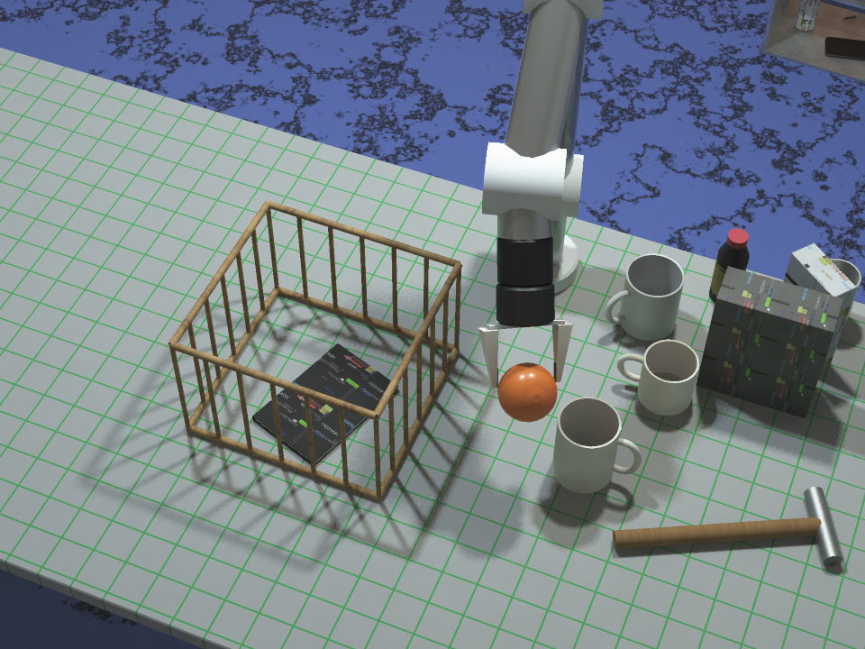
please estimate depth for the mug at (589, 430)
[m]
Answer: 2.14
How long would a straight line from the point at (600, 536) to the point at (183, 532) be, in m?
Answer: 0.57
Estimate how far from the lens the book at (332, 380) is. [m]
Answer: 2.22
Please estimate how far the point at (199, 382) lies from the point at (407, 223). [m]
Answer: 0.47
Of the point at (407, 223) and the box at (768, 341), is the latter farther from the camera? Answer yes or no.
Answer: No
